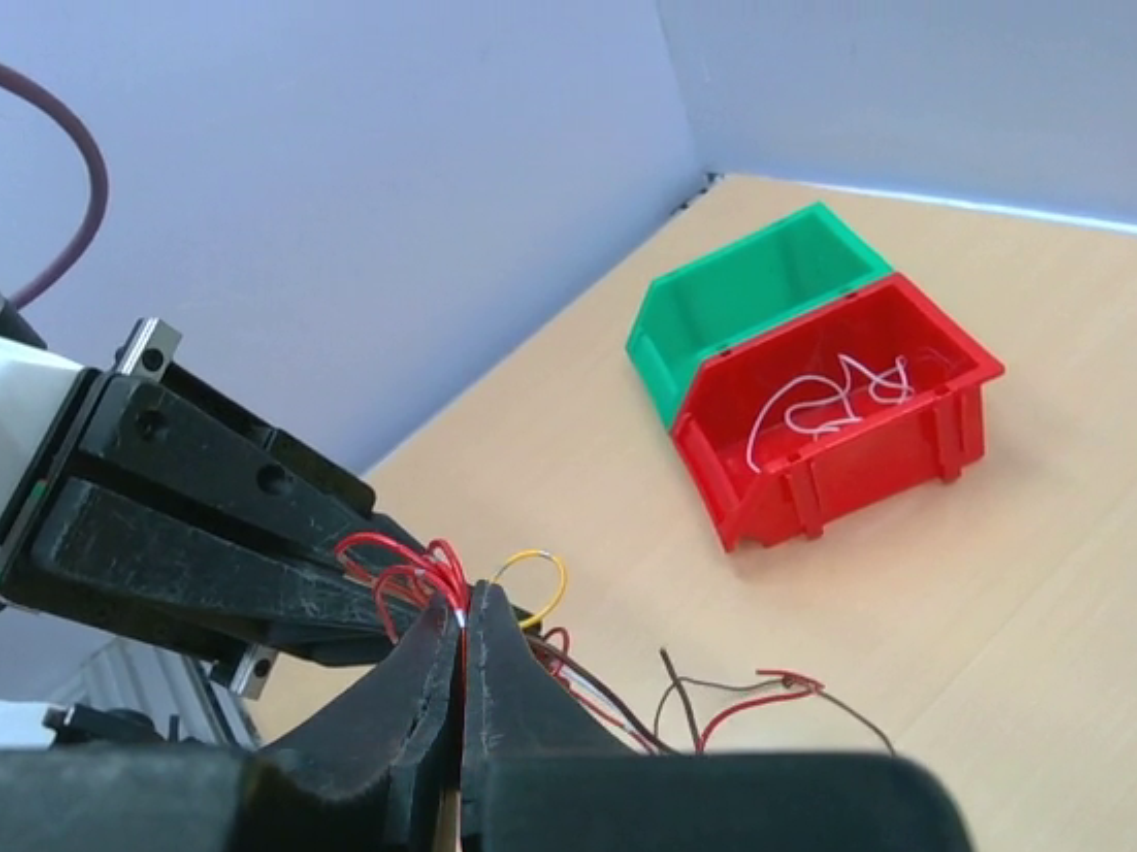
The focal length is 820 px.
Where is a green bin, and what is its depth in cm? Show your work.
Position in the image: (799, 263)
Endpoints: (639, 370), (844, 225)
Span in pixels = √((844 − 639)² + (370 − 225)²) = 251 px
Real span ≈ 18.0 cm
Distance from the camera = focal length × real span / span in pixels = 820 × 18.0 / 251 = 58.8 cm
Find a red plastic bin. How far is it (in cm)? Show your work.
Position in the image: (809, 479)
Endpoints: (695, 482), (984, 348)
Span in pixels = √((984 − 695)² + (482 − 348)²) = 319 px
Real span ≈ 18.5 cm
Distance from the camera = focal length × real span / span in pixels = 820 × 18.5 / 319 = 47.6 cm
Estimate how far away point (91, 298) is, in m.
0.645
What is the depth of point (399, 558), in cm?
21.8
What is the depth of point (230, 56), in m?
0.627
